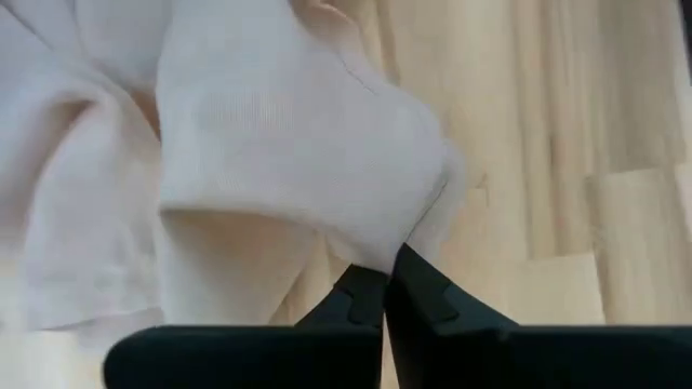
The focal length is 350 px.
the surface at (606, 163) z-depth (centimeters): 16.7
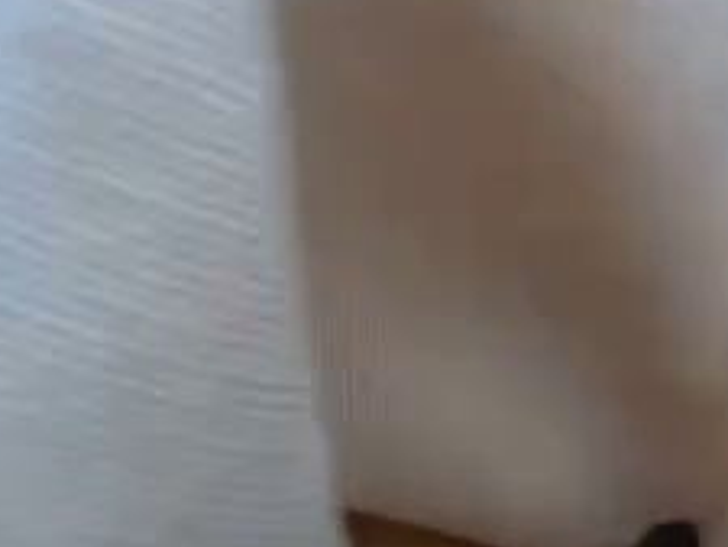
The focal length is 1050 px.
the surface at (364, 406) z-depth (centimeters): 10.2
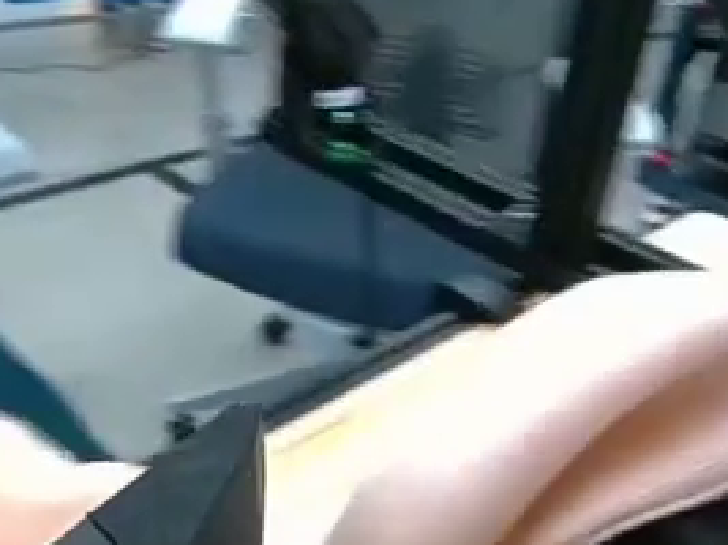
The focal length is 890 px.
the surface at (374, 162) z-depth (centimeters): 65.8
